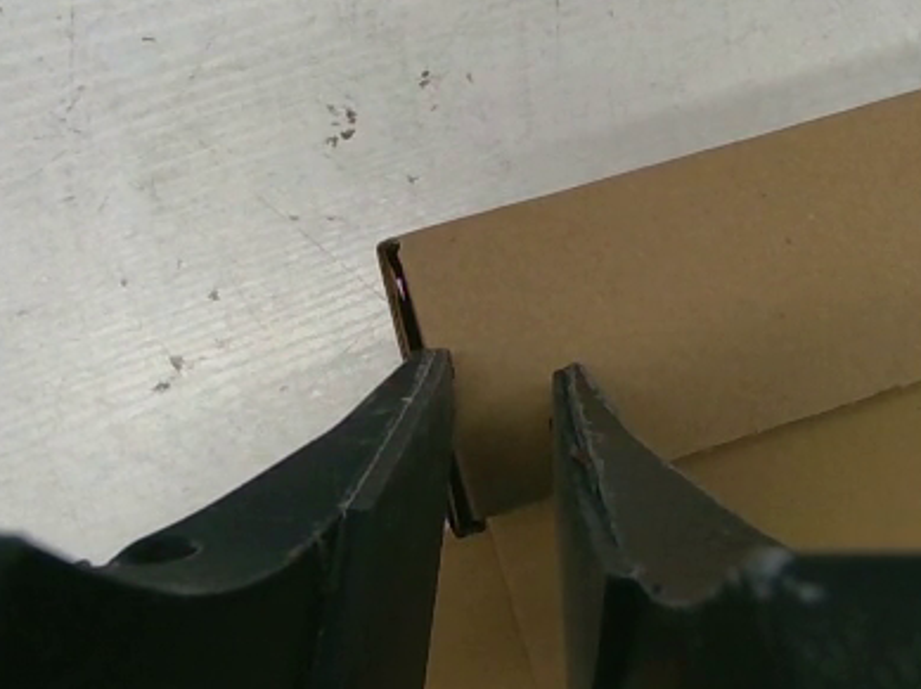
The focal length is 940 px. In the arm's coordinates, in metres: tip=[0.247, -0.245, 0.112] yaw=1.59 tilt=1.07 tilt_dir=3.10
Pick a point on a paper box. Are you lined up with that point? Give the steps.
Paper box: pixel (853, 311)
Spot straight below the gripper: (494, 384)
Gap right in the image ≈ 0.064 m
Gap up in the image ≈ 0.015 m
Image right, in the arm's axes = (cos(yaw), sin(yaw)) = (cos(1.59), sin(1.59)) = (-0.019, 1.000)
Image up, in the arm's axes = (-sin(yaw), cos(yaw)) = (-1.000, -0.019)
Move = gap right × image right + gap up × image up = 0.064 × (-0.019, 1.000) + 0.015 × (-1.000, -0.019) = (-0.016, 0.064) m
Goal = tip + move = (0.247, -0.245) + (-0.016, 0.064) = (0.231, -0.181) m
Distance to move = √((-0.016)² + 0.064²) = 0.066 m
Lined up (within 0.02 m)? 0.066 ≥ 0.02, so no
